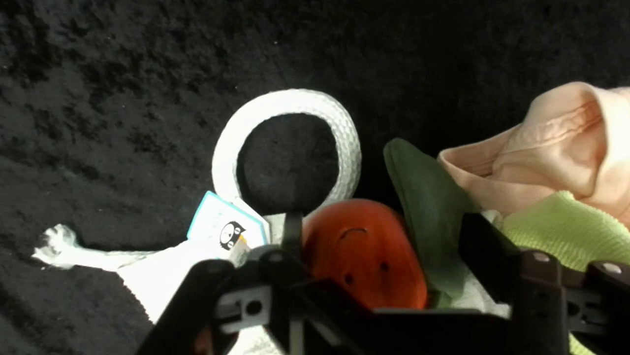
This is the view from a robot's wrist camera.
distance the peach shirt near (551,163) to point (53,18): 28.2 cm
distance from camera to point (600,113): 16.2 cm
the peach shirt near (551,163) depth value: 17.1 cm
dist point (287,105) to the turnip plushie near (367,254): 10.1 cm
the turnip plushie near (367,254) depth value: 15.4 cm
